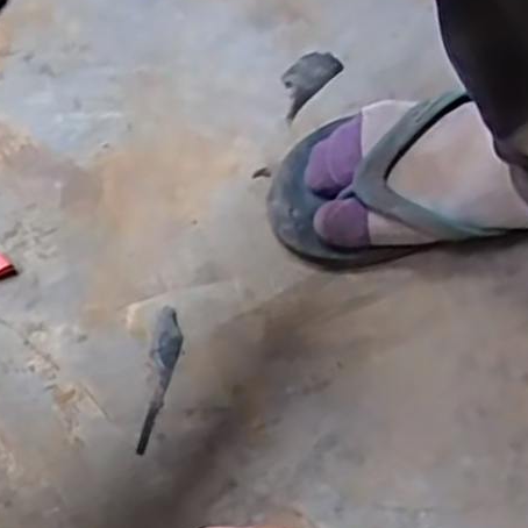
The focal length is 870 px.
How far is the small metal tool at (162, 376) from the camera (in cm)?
58.0
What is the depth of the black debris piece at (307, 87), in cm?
63.1
